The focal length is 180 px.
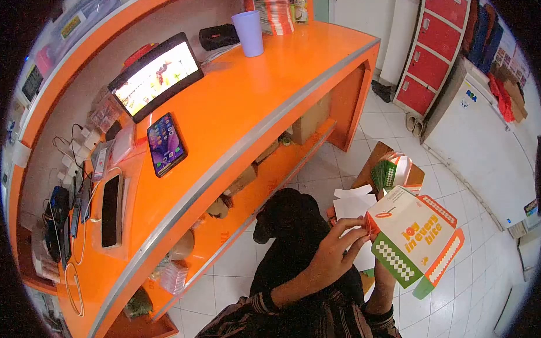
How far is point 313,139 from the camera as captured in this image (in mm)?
1065

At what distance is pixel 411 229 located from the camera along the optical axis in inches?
8.12

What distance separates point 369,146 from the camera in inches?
48.58

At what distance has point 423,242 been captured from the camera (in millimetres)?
181

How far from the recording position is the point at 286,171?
1.019 m

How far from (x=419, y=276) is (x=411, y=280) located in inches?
0.52

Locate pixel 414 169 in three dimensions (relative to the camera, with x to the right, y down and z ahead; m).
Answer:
(0.673, -0.003, 0.634)

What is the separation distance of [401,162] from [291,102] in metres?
0.432

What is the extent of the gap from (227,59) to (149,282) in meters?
1.283

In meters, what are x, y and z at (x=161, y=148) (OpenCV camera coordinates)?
(-0.226, -0.044, 0.322)

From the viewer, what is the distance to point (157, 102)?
1.383 ft

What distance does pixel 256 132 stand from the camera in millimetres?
314

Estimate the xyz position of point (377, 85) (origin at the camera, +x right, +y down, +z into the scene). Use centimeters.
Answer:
(117.2, -94.4, 156.8)

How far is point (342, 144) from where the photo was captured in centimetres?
119.0

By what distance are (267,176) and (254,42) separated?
28.62 inches

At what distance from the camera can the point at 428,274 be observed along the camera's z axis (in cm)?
14.2

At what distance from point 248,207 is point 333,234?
0.743m
